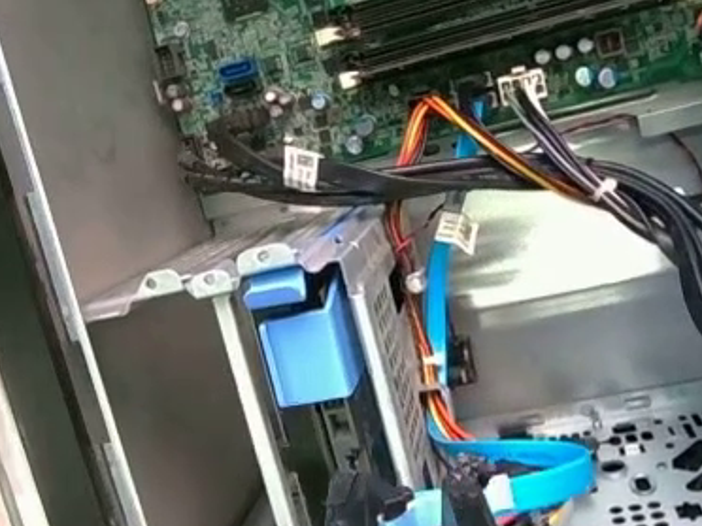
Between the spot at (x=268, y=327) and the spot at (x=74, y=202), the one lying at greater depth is the spot at (x=74, y=202).
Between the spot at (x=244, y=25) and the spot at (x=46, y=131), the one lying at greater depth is the spot at (x=244, y=25).
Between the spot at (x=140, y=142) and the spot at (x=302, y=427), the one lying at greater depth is the spot at (x=140, y=142).
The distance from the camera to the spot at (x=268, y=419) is 22.8cm.
